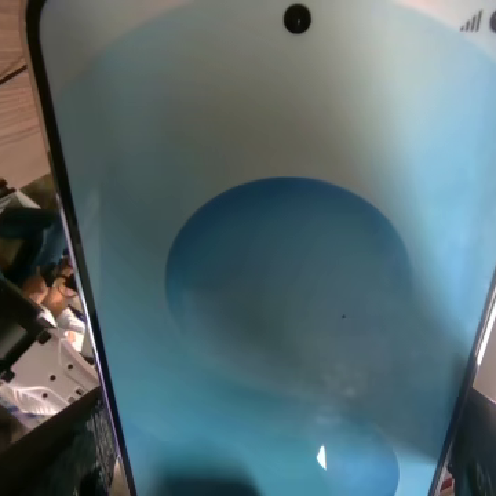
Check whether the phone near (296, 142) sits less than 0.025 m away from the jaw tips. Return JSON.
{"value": false}
